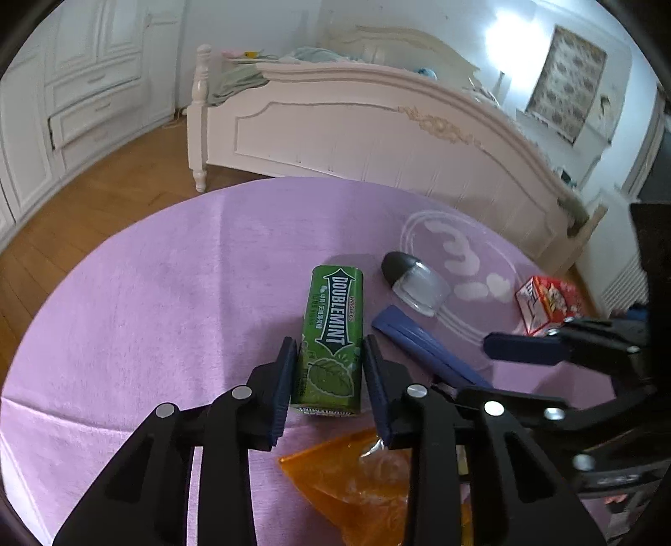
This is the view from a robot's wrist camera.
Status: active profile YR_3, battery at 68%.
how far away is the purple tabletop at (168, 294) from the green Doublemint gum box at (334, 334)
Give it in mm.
96 mm
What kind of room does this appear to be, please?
It appears to be a bedroom, with a bed and white cabinets.
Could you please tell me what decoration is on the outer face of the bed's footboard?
It has a carved, gold-toned ornament near the top.
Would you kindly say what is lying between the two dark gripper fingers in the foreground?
The green Doublemint container
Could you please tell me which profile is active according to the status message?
The active profile is YR_3.
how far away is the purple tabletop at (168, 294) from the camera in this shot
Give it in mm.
126 mm
